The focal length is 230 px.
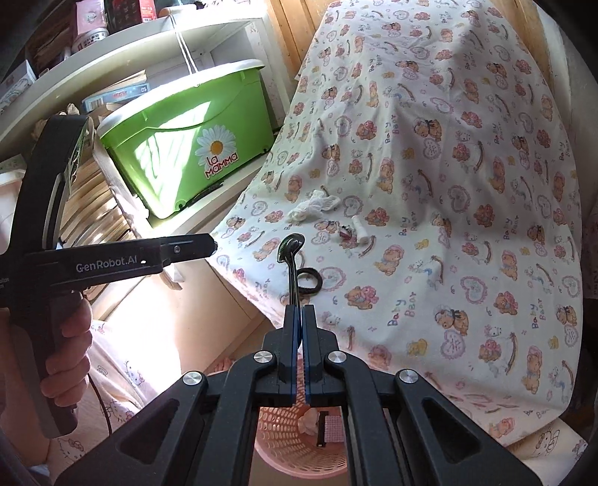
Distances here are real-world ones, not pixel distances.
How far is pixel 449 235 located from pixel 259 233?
10.93 inches

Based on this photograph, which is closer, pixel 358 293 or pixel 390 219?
pixel 358 293

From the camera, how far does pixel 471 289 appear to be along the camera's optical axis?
0.625ft

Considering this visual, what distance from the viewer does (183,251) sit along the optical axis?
146 millimetres

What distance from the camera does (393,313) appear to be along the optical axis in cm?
20.1

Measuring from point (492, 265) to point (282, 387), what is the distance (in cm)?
26.7

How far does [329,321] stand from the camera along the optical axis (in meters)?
0.219

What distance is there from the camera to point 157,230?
444 millimetres

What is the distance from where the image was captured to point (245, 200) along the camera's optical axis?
42.2 centimetres

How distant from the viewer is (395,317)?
7.69 inches

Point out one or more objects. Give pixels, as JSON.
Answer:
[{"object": "black hair tie", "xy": [310, 280]}, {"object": "black plastic spoon", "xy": [291, 246]}]

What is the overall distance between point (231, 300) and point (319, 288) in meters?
0.424

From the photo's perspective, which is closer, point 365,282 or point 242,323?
point 365,282

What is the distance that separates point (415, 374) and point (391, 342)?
13.1 centimetres

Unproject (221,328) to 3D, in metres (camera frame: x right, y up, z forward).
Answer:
(-0.221, -0.219, 0.604)

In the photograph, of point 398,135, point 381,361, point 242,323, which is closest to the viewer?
point 381,361

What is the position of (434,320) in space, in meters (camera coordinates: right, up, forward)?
(0.125, -0.063, 0.178)

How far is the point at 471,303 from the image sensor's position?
17.9cm
